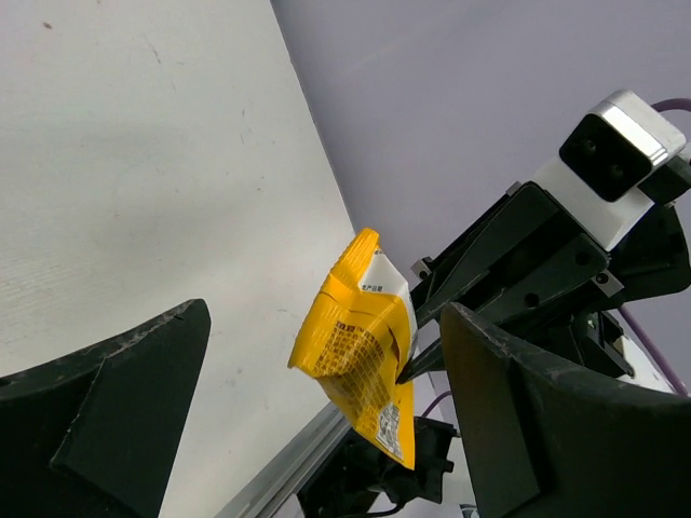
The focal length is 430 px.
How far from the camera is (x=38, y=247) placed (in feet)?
1.09

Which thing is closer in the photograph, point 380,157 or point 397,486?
point 397,486

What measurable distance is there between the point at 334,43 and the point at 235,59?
209 millimetres

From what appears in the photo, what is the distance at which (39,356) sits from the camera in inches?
12.39

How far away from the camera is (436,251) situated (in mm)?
726

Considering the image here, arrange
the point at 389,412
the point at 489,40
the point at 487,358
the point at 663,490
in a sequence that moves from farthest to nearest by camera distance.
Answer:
the point at 489,40 → the point at 389,412 → the point at 487,358 → the point at 663,490

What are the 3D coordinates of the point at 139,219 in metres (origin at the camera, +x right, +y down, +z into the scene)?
(-0.191, -0.042, 0.409)

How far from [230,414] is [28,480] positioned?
0.40 meters

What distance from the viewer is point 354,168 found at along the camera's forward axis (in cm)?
75.9

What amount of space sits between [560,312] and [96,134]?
1.351 feet

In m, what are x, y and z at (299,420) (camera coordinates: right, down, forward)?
(-0.046, 0.192, 0.516)

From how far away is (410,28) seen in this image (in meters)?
0.65

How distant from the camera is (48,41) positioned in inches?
14.80

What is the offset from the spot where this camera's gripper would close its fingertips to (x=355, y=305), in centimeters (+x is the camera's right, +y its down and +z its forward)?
(1.2, -0.1, 0.7)

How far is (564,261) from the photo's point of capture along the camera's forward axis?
0.710 ft

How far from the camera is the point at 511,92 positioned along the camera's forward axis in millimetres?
605

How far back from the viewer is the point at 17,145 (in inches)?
13.26

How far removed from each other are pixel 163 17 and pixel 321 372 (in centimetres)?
51.6

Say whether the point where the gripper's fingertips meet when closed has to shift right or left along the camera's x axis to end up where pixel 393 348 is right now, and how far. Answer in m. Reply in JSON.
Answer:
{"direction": "right", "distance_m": 0.028}

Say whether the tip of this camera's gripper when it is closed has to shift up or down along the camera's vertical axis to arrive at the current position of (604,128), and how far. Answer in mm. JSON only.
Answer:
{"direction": "up", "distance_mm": 81}

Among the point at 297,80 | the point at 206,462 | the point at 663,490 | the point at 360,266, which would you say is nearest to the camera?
the point at 663,490

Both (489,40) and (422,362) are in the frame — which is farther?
(489,40)

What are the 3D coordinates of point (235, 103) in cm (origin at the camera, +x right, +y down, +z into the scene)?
(-13.5, -21.3, 56.2)

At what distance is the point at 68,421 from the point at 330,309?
92 millimetres

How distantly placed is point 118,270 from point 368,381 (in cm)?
30.4

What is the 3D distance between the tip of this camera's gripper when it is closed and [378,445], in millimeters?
80
